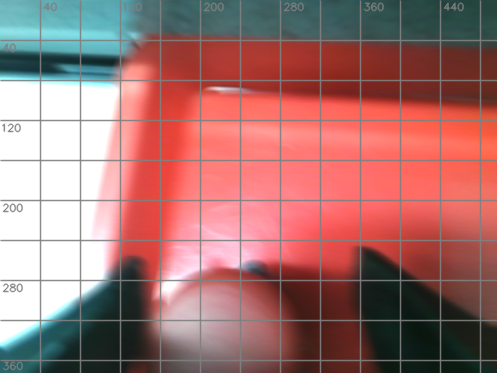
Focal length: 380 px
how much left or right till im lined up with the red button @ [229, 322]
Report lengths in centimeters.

0.7 to the left

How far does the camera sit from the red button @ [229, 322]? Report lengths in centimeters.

8.8

